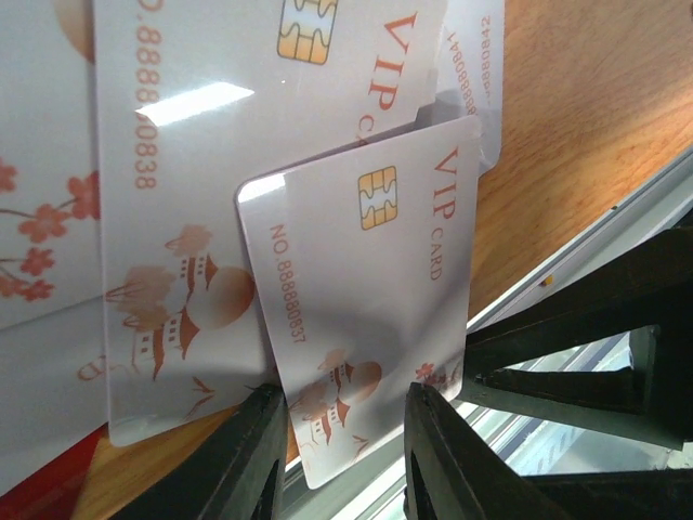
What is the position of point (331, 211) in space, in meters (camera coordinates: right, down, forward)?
(-0.002, -0.008, 0.077)

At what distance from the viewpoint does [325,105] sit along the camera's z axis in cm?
7.0

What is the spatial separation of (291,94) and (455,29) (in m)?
0.040

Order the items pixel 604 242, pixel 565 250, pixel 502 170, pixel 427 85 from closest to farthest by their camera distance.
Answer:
pixel 427 85 < pixel 502 170 < pixel 565 250 < pixel 604 242

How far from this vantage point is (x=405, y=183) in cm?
8.4

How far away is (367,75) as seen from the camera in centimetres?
7.3

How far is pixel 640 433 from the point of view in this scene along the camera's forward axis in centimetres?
12.5

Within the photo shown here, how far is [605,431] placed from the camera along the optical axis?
12.8 cm

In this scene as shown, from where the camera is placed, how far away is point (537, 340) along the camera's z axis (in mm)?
115

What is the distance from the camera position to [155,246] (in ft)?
0.206

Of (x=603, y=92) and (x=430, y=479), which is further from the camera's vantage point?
(x=603, y=92)

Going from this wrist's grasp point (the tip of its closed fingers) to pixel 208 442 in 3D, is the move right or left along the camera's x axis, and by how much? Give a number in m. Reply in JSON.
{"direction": "left", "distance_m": 0.022}

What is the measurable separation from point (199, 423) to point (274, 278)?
0.116ft

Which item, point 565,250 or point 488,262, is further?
point 565,250

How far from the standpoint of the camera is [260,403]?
0.082 metres

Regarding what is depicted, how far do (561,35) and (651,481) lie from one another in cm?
10.3

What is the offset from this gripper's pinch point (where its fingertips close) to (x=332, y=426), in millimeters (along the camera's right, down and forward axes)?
(-3, 7, 7)

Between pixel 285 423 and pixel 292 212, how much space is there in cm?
4.9

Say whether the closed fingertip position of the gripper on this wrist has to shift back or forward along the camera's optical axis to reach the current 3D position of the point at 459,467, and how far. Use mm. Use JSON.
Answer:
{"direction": "back", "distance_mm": 35}

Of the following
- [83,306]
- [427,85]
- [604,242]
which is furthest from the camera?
[604,242]

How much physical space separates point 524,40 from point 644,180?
0.120m

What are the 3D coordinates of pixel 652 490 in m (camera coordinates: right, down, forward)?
(0.053, 0.040, 0.073)

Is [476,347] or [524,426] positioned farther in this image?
[524,426]

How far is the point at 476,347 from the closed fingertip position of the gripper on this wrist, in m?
0.047

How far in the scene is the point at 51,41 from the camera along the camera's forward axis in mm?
48

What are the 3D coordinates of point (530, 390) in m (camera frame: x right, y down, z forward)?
(0.056, 0.040, 0.126)
